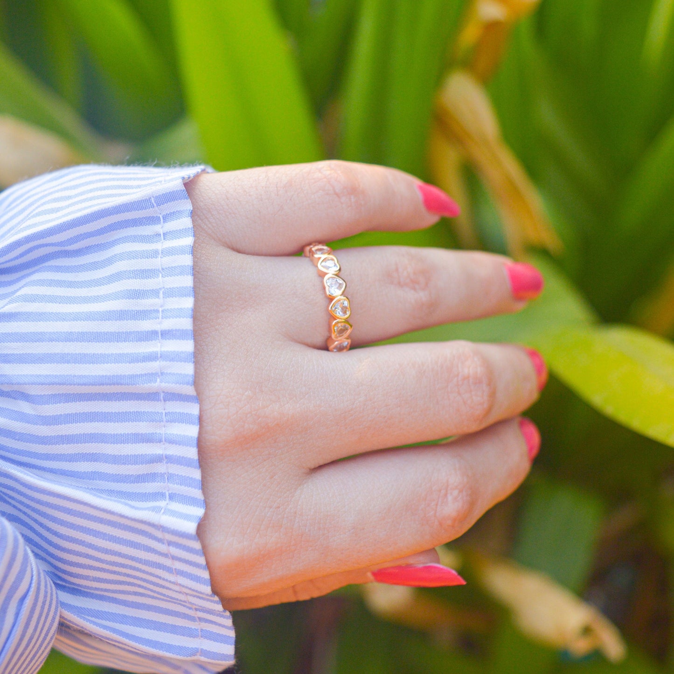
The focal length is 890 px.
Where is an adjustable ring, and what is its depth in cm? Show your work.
Location: (332, 295)
Endpoints: (320, 243), (346, 350)
Span in the image = √((346 - 320)² + (350 - 243)²) = 110 px
Physical span ≈ 2.0 cm
Depth = focal length × physical span / span in the image = 890 × 2.0 / 110 = 16.2 cm
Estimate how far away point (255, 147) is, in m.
0.191
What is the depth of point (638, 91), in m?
0.235
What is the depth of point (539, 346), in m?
0.183
